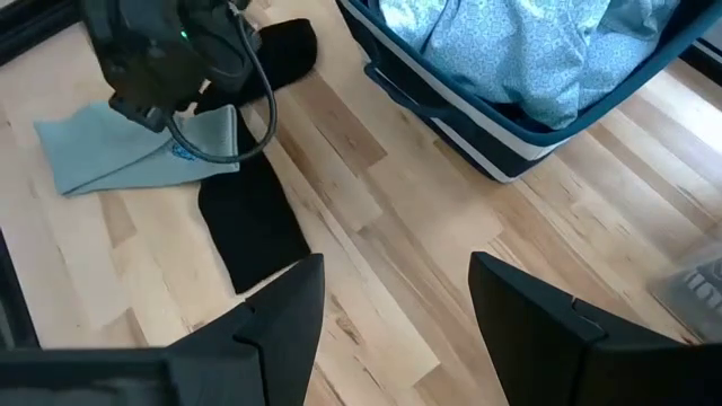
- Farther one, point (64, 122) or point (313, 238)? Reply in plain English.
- I'd go with point (64, 122).
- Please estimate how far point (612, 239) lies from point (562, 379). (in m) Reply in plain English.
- I get 0.344 m.
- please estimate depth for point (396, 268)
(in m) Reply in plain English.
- Maybe 0.358 m.
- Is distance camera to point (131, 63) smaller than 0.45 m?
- yes
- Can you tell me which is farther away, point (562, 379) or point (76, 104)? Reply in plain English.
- Point (76, 104) is further.
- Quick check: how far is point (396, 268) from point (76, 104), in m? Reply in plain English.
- It's about 0.471 m.
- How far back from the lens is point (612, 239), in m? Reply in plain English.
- Maybe 0.345 m.
